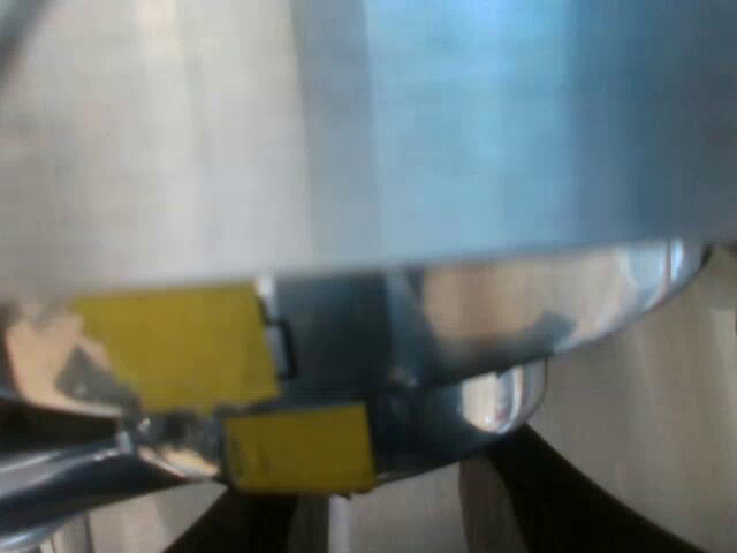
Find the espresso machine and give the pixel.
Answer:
(461, 138)

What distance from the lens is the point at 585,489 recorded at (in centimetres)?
7.4

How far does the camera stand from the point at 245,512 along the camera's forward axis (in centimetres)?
7.4

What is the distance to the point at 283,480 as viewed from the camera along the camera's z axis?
0.075 metres

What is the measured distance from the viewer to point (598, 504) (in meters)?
0.071

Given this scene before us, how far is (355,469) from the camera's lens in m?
0.076

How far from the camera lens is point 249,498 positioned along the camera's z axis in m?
0.076

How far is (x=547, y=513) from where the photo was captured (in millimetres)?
71

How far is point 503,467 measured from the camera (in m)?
0.081

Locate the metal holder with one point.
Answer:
[501,398]
